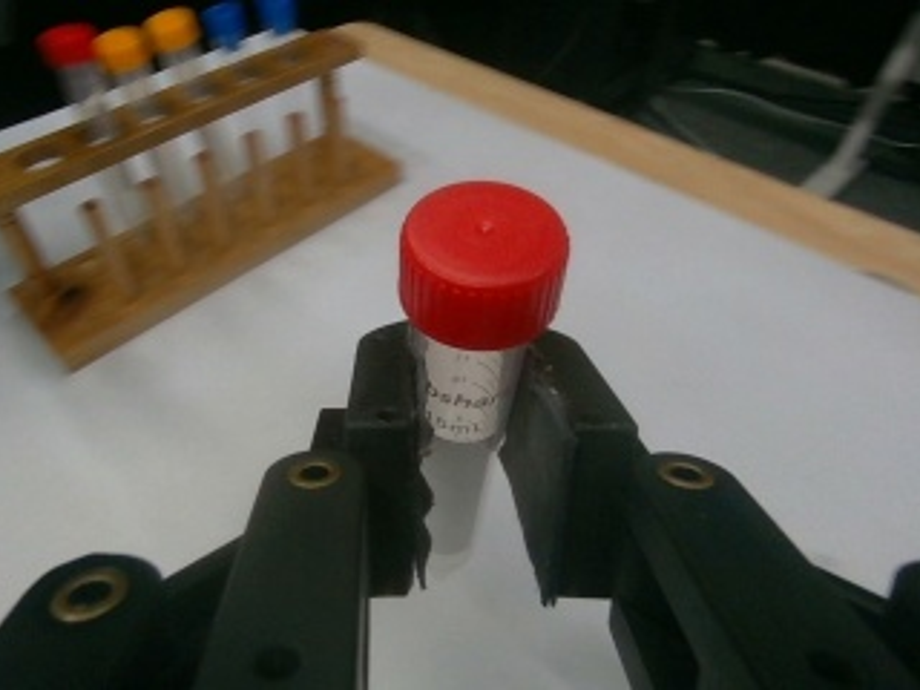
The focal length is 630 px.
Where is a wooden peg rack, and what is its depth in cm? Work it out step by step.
Pixel: (96, 297)
Edges: (24, 266), (350, 136)
Size in pixels = √((350 - 24)² + (266 - 136)²) = 351 px
True size ≈ 19.8 cm
Distance = focal length · true size / size in pixels = 630 · 19.8 / 351 = 35.5 cm
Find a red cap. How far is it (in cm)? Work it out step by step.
Pixel: (484, 234)
Edges: (484, 182), (484, 349)
Size in pixels = 349 - 182 = 167 px
True size ≈ 2.0 cm
Distance = focal length · true size / size in pixels = 630 · 2.0 / 167 = 7.5 cm
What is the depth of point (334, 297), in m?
0.352
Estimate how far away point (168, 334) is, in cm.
33.3
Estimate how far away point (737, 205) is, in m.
0.441
